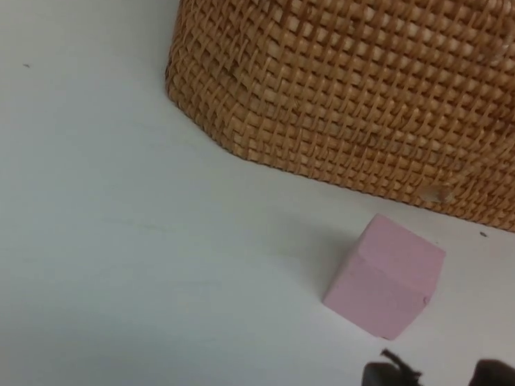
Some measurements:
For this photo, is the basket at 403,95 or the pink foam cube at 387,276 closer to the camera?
pink foam cube

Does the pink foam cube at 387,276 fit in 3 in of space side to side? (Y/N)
Y

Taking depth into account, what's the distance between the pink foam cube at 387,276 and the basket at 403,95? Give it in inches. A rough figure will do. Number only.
4

